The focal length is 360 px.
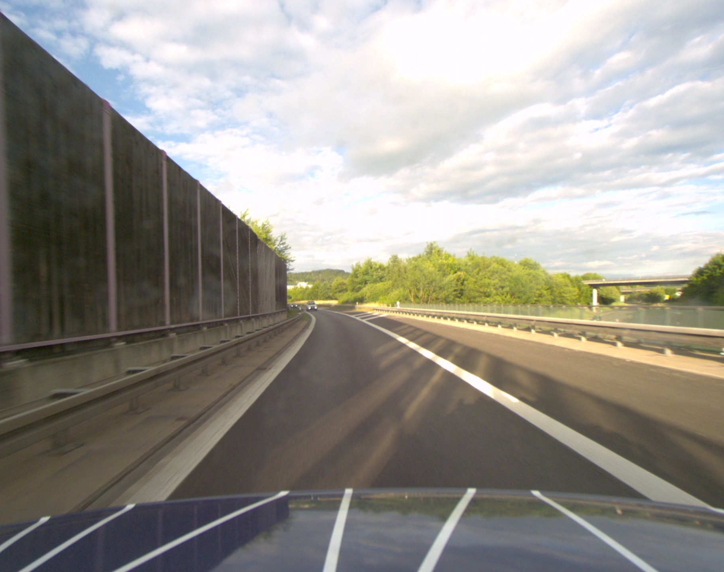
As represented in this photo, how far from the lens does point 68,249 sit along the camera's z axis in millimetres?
5166

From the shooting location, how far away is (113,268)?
6.21m

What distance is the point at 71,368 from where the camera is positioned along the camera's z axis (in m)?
4.92

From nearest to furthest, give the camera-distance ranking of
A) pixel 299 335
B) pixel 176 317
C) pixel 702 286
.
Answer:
pixel 176 317
pixel 299 335
pixel 702 286

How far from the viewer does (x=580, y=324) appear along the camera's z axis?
1004cm

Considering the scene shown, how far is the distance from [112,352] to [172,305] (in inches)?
95.4

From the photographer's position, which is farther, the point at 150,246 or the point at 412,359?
the point at 412,359

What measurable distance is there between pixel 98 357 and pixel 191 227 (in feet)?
15.4

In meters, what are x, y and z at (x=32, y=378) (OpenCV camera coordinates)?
(-4.08, 1.14, 4.28)

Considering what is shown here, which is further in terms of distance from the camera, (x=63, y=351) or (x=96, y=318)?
(x=96, y=318)

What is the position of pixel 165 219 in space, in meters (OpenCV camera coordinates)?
(-4.47, -1.49, 8.15)

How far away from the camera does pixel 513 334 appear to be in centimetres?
1355

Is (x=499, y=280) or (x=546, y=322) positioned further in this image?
(x=499, y=280)

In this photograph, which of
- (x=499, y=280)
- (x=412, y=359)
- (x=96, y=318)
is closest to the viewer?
(x=96, y=318)

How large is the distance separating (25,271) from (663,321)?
12.4m

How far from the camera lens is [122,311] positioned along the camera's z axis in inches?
251

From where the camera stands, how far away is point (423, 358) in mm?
9709

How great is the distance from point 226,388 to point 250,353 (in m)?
4.51

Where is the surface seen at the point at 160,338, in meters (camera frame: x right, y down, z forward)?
(-4.42, 1.16, 7.72)

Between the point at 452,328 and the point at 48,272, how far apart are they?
16.0m

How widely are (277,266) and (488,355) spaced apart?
18.1 metres

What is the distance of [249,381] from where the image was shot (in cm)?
774

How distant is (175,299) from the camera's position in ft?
27.8
